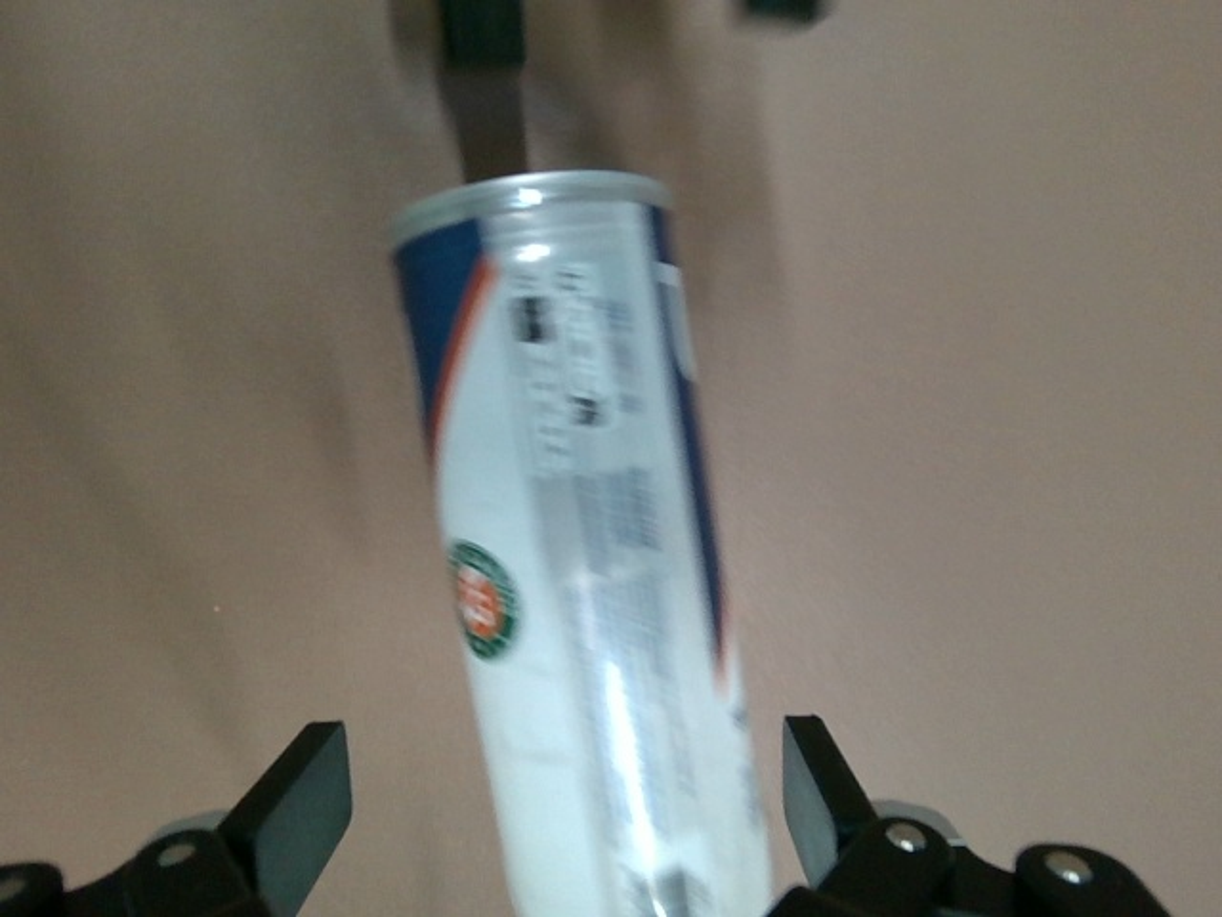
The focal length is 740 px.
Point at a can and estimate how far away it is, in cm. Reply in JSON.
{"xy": [541, 281], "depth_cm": 15.6}
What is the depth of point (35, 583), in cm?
23.9
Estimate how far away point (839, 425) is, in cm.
24.6
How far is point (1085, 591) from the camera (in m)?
0.25
